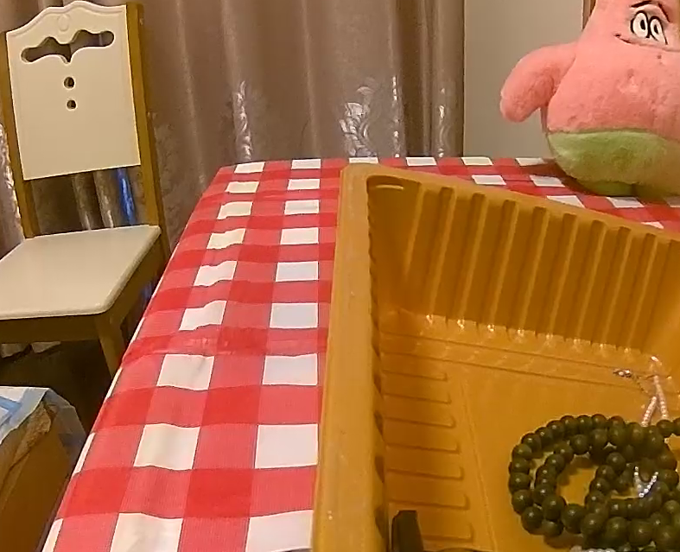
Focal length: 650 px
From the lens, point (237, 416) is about 11 inches away.
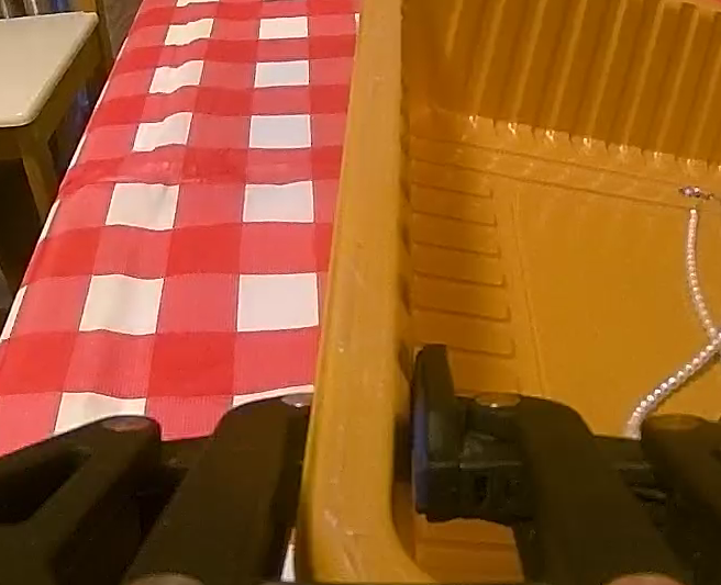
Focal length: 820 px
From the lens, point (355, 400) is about 5 inches away.
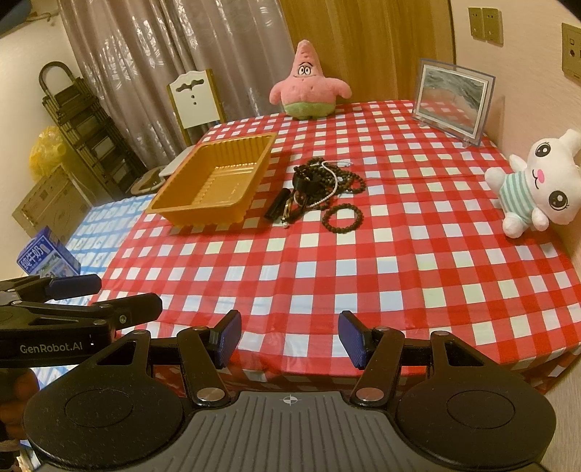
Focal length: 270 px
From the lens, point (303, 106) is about 27 inches away.
